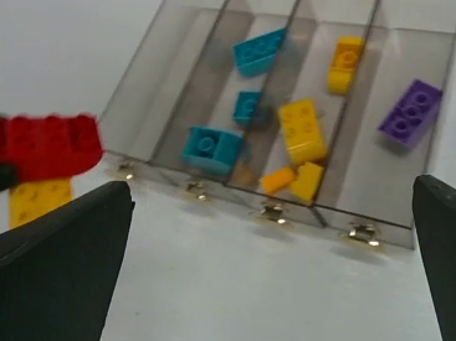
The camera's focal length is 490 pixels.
**Question:** If columns are counted from the image's right edge, is the purple brick at [414, 114]'s column number minus the red lego at [52, 146]'s positive or negative?
**Answer:** negative

**Question:** Where would the red lego at [52, 146] land, bottom or top, once the image is given a quarter-turn clockwise?
**Answer:** top

**Question:** If the yellow lego at [303, 139] and the purple brick at [414, 114] traded places, would the yellow lego at [303, 139] end up to the right or left of the purple brick at [414, 114]?
**Answer:** right

**Question:** If I tell someone to run a cable straight from the camera to one object, which needs less cable, the red lego at [52, 146] or the purple brick at [414, 114]?
**Answer:** the red lego

